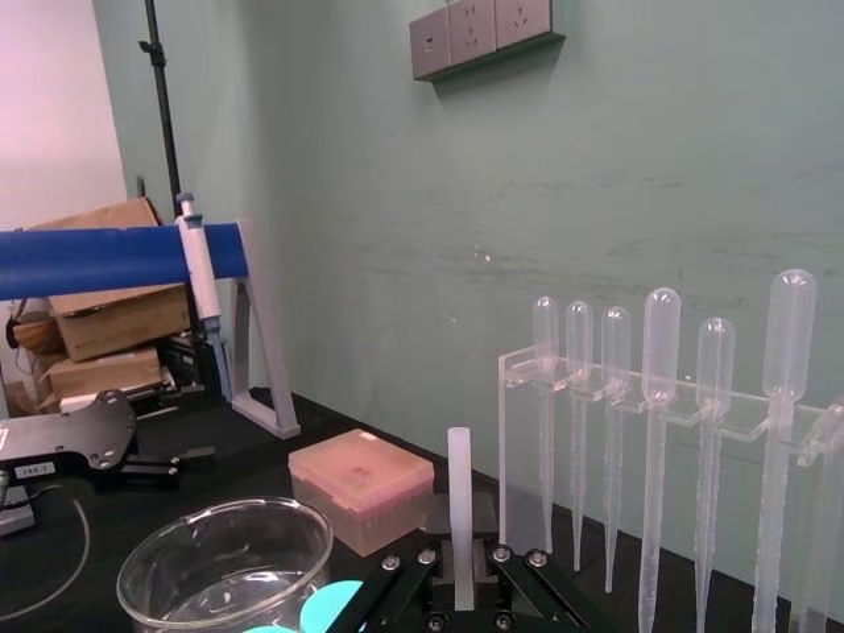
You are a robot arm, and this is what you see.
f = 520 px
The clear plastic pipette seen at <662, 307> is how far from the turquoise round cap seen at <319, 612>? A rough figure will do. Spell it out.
nineteen centimetres
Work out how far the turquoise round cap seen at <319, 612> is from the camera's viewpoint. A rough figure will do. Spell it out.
twenty centimetres
